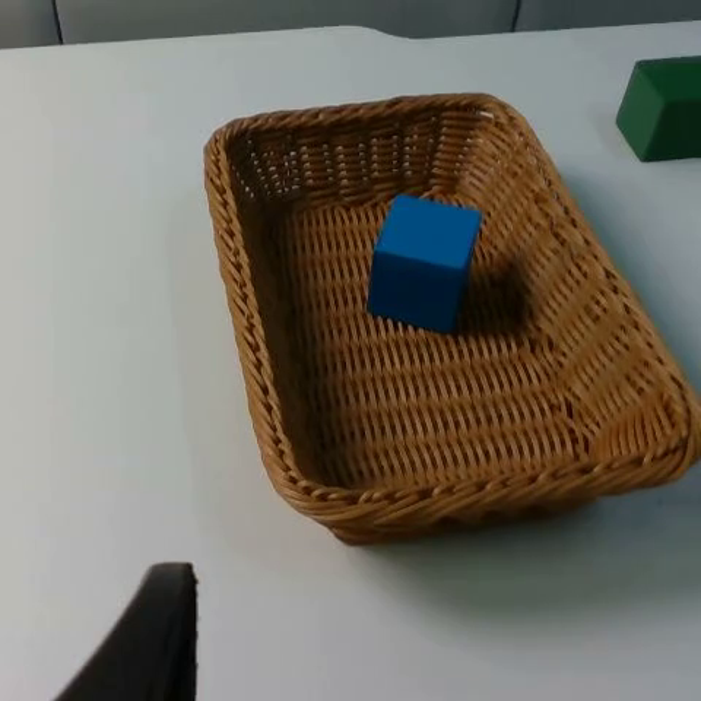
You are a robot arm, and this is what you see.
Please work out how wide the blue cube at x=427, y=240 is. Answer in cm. I'd say 5.0 centimeters.
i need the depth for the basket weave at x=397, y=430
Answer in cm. I'd estimate 46.6 centimeters.
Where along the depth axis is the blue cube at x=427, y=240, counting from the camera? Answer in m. Looks like 0.481 meters.
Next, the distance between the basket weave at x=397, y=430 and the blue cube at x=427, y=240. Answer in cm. Somewhere around 10.4 centimeters.
